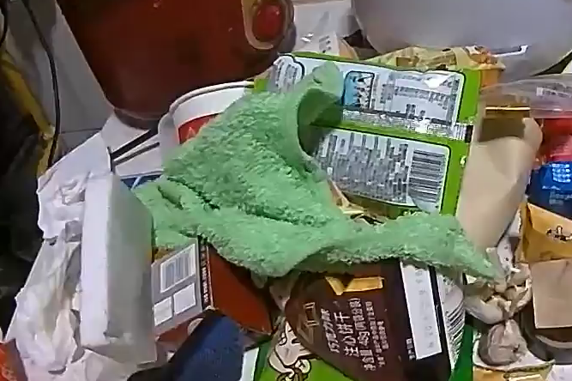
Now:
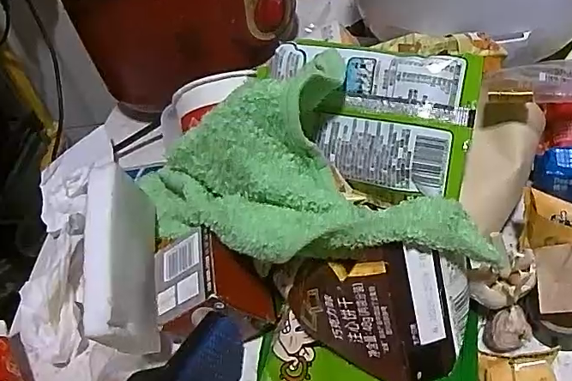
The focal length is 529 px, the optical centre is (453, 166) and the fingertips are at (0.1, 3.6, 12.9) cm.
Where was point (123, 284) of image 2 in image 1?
[120, 294]
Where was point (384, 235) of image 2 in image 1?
[381, 251]
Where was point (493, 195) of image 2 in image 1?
[489, 210]
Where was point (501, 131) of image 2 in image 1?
[497, 146]
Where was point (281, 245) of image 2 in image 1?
[278, 259]
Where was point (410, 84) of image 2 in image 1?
[408, 99]
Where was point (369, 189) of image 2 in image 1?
[366, 202]
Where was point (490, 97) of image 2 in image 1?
[487, 112]
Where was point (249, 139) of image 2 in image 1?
[247, 153]
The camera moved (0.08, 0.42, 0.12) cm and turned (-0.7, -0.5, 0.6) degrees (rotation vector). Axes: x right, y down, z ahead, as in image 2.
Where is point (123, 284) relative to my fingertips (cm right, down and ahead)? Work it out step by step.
Match in image 1: (120, 294)
Lens distortion: too large to triangulate
Depth ≈ 23.8 cm
Right of the camera ≈ -17.7 cm
Down from the camera ≈ 6.3 cm
From the fingertips = (right, down, depth) - fingertips = (-17.7, 6.3, 23.8) - (0.1, 3.6, 12.9) = (-17.8, 2.7, 10.9) cm
Would the fingertips close on that exact spot? no
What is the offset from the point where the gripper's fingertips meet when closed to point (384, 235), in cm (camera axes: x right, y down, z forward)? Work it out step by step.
Match in image 1: (381, 251)
Lens distortion: small
Corrected for the turn = (381, 251) rotated by (0.7, 0.5, -0.6) degrees = (387, 245)
Parallax in y = 245 - 235 = 10 px
Pixels from centre = 245 - 166 = 79 px
Depth = (focal length · move down - pixels from centre · move ahead) / parallax = (529 · 0.42 - 79 · 0.12) / 10 = (222.18 - 9.48) / 10 = 212.7 / 10 = 21.3 cm
Right of the camera = (x - centre x) · depth / focal length = (384 - 453) · 21.3 / 529 = -2.8 cm
Down from the camera = (y - centre y) · depth / focal length = (235 - 166) · 21.3 / 529 = 2.8 cm
From the fingertips = (right, down, depth) - fingertips = (-2.8, 2.8, 21.3) - (0.1, 3.6, 12.9) = (-2.9, -0.8, 8.4) cm
Would the fingertips close on that exact spot? no
